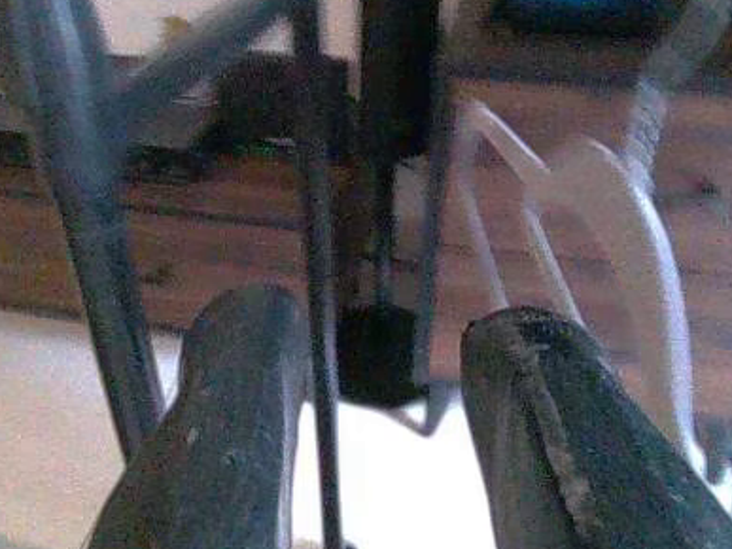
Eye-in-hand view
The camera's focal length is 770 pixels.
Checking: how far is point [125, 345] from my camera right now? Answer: 0.309 meters.
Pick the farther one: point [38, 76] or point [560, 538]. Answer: Point [38, 76].
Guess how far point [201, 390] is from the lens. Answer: 0.074 meters.
